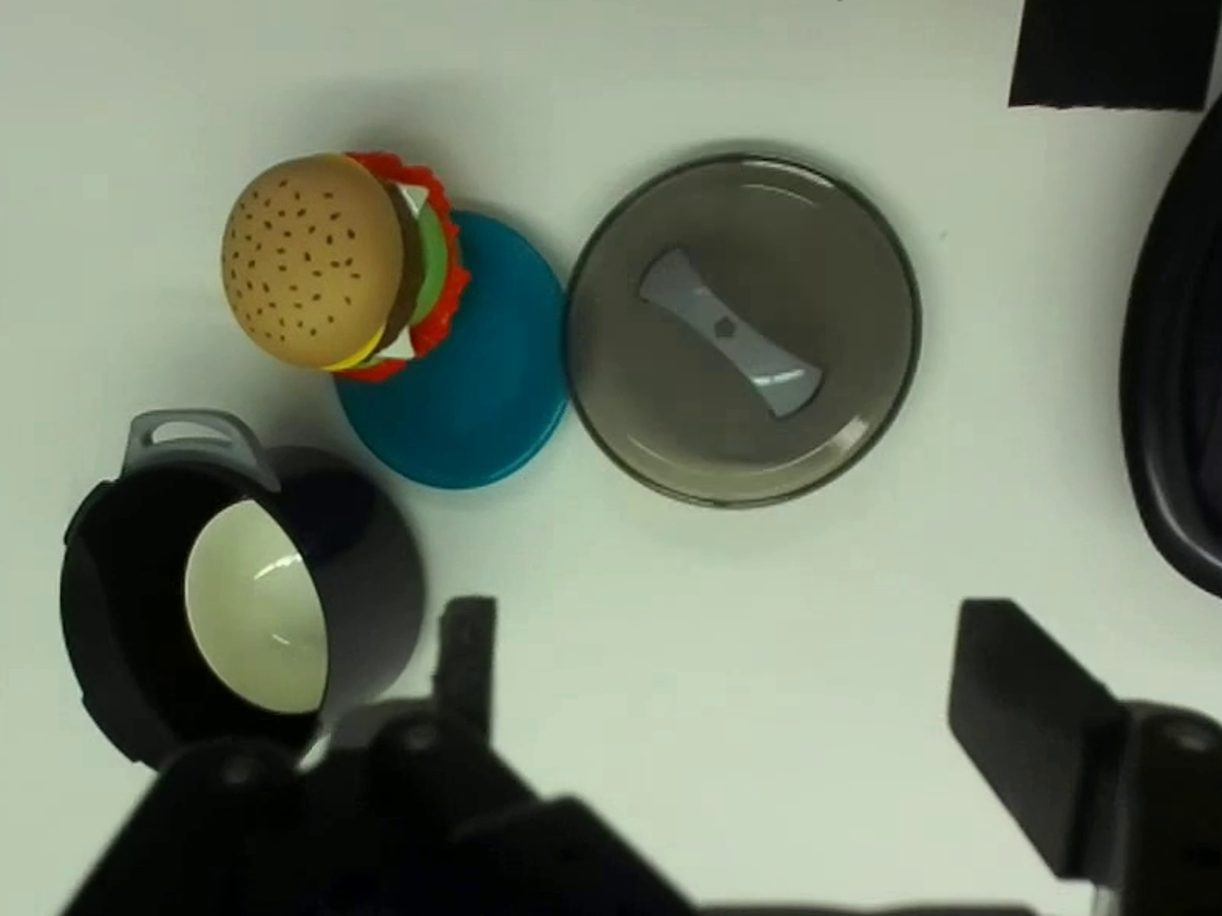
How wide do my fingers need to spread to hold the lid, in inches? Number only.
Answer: 4.5
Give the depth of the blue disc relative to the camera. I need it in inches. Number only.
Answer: 16.4
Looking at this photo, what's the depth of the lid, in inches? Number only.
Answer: 14.7
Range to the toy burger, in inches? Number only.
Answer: 14.3
